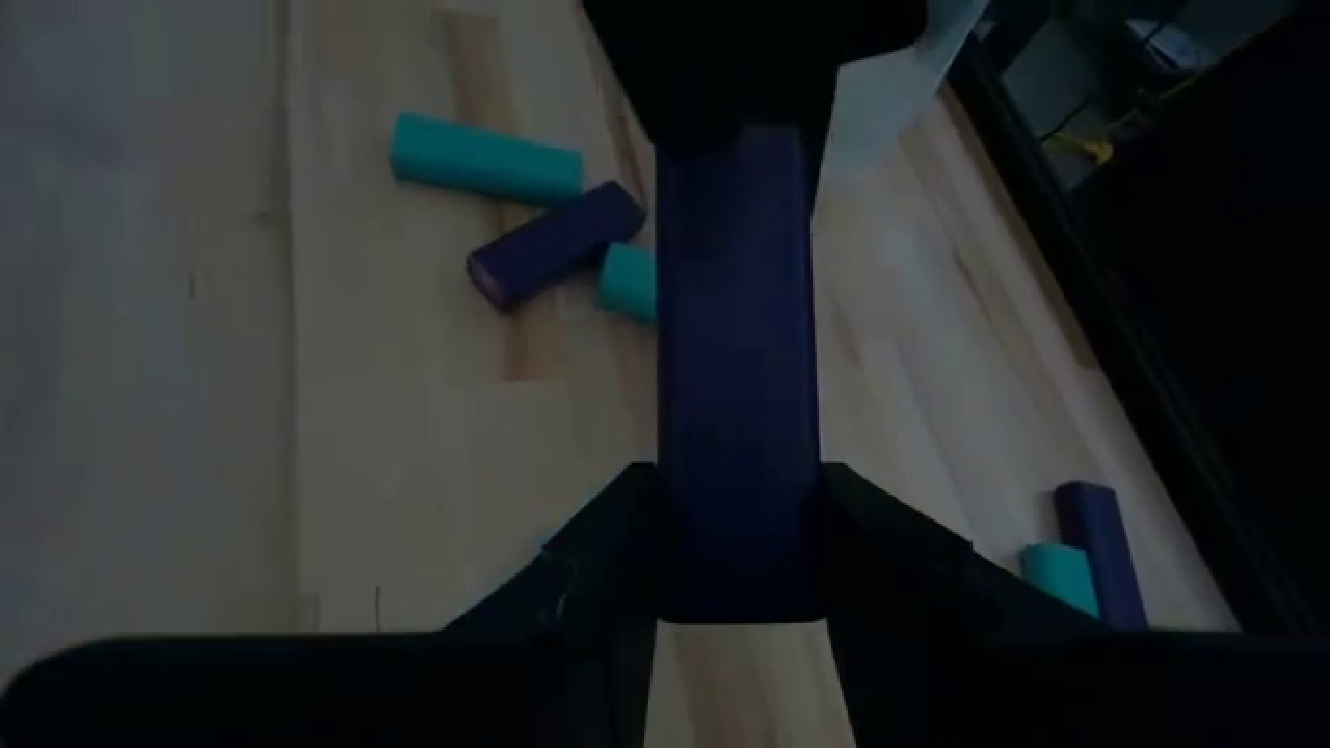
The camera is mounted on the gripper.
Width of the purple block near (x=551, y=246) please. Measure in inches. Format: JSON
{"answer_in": 1.0}
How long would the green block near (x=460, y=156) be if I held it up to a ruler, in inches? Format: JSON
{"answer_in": 3.0}
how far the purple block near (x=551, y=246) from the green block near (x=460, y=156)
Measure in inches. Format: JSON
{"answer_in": 2.1}
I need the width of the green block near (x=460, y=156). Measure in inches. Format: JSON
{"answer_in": 1.0}
